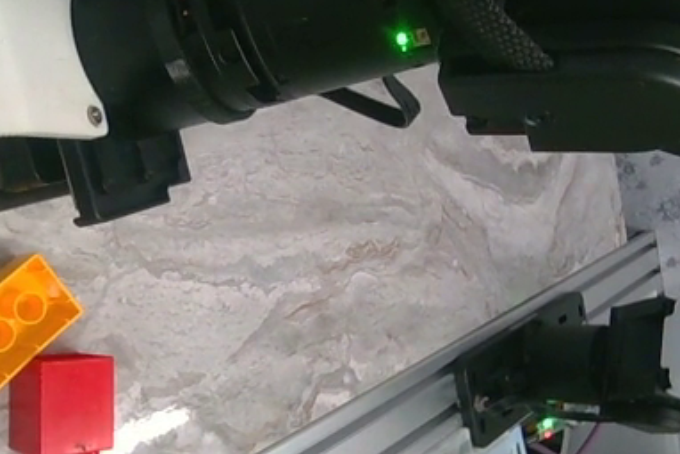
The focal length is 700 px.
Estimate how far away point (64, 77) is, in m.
0.192
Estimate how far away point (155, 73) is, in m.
0.195
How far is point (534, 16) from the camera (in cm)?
14.6
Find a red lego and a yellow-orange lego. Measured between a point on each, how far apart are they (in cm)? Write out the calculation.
Red lego: at (61, 397), depth ≈ 27.2 cm
Yellow-orange lego: at (22, 308), depth ≈ 27.3 cm
Gap in the image plane ≈ 3.8 cm
Depth gap = 27.3 − 27.2 = 0.1 cm
Total distance = √(gap in the image plane² + depth gap²) = √(3.8² + 0.1²) = 3.8 cm
